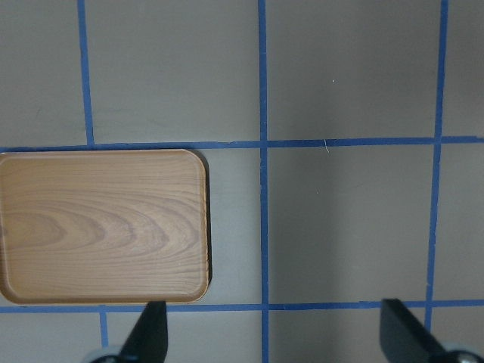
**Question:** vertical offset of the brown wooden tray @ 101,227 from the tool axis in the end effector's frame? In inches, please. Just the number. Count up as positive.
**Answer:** -1.8

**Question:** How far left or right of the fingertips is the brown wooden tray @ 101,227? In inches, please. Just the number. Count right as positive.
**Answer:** -8.7

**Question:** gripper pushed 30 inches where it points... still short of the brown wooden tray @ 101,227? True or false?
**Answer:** false

